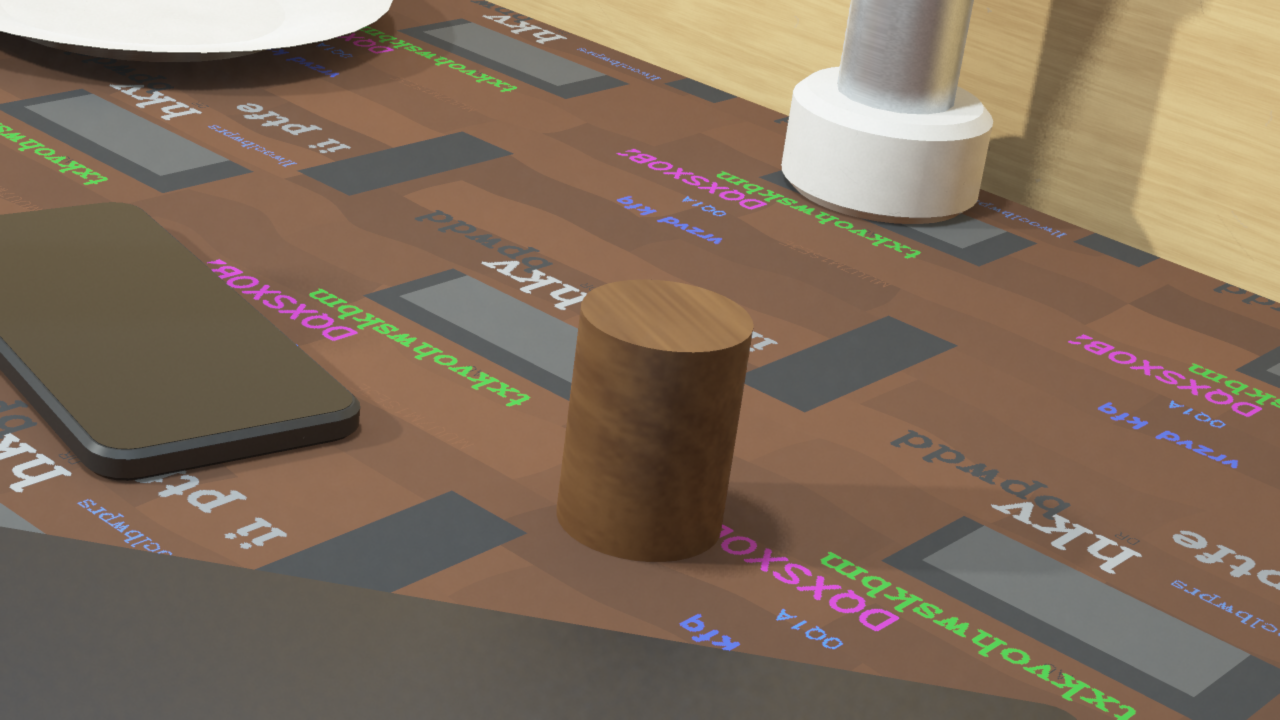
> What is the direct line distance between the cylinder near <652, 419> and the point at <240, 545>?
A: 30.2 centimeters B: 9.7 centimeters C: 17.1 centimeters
B
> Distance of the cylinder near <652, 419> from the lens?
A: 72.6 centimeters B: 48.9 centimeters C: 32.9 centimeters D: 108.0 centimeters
B
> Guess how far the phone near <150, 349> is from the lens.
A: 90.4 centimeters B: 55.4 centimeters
B
